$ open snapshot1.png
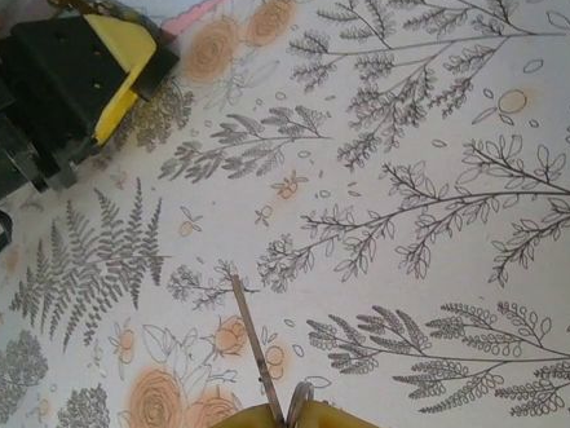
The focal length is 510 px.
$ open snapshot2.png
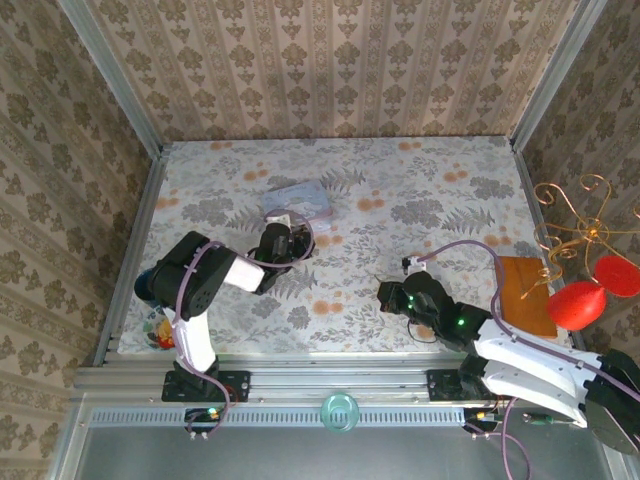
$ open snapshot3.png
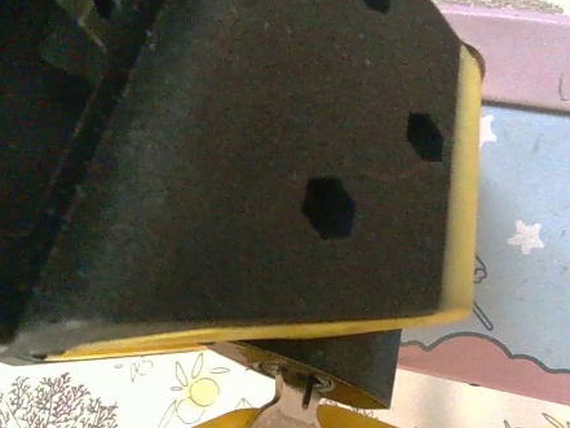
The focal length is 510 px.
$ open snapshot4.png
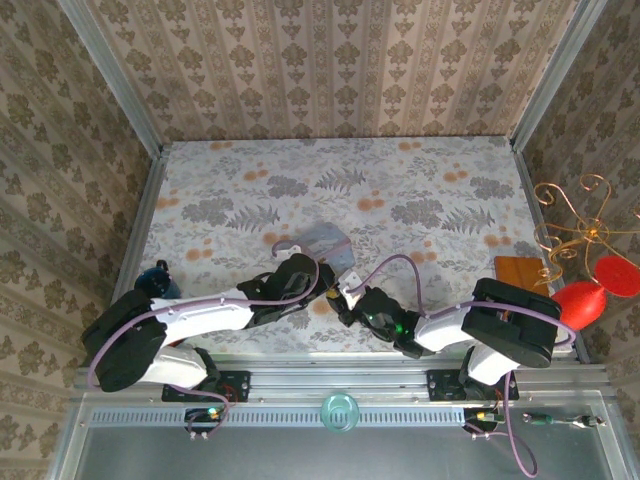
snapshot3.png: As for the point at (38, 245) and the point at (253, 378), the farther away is the point at (253, 378).
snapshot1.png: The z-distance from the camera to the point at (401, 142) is 19.9 centimeters.
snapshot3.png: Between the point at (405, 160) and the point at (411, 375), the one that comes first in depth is the point at (405, 160).
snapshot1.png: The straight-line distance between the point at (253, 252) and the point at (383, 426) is 9.3 centimeters.
